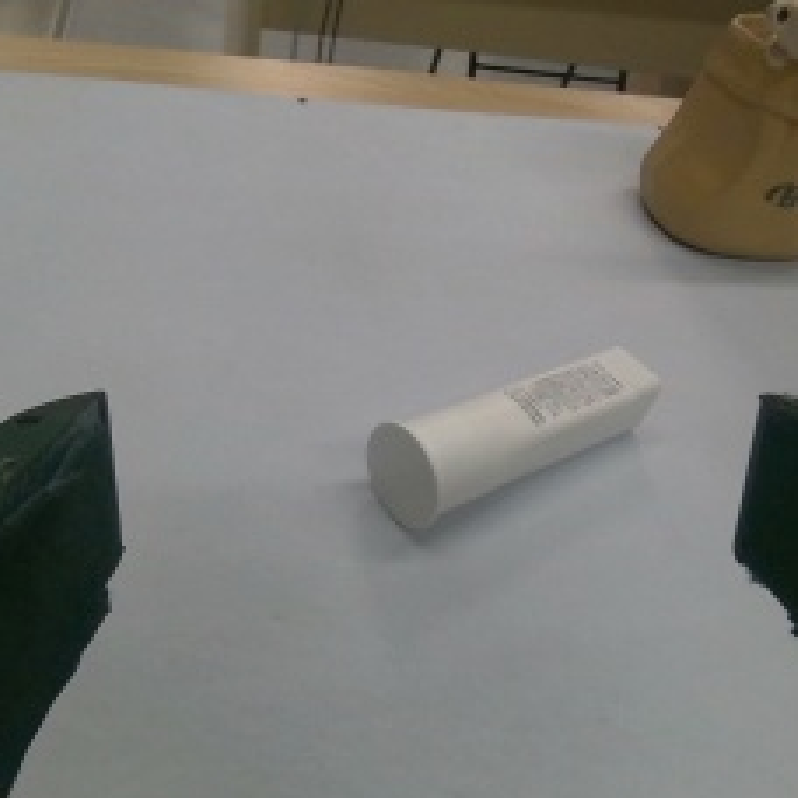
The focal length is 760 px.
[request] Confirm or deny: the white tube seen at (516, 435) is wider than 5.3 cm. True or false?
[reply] false
